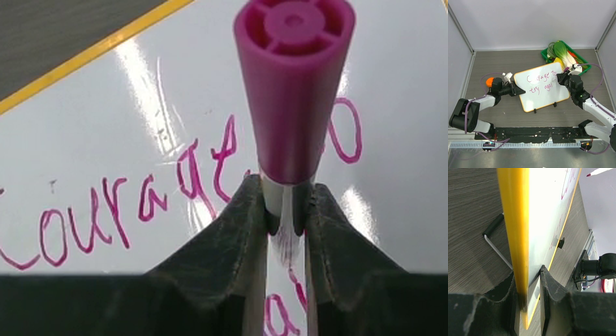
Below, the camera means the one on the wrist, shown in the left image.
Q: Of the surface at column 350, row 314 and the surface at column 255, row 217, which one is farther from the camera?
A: surface at column 255, row 217
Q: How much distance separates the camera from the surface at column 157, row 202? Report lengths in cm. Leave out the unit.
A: 25
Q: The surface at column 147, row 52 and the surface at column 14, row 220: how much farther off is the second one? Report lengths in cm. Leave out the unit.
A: 6
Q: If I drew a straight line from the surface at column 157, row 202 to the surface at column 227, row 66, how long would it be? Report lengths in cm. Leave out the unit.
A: 7
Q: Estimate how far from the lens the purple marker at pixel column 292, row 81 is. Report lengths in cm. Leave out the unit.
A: 6
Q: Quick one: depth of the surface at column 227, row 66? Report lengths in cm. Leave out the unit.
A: 22
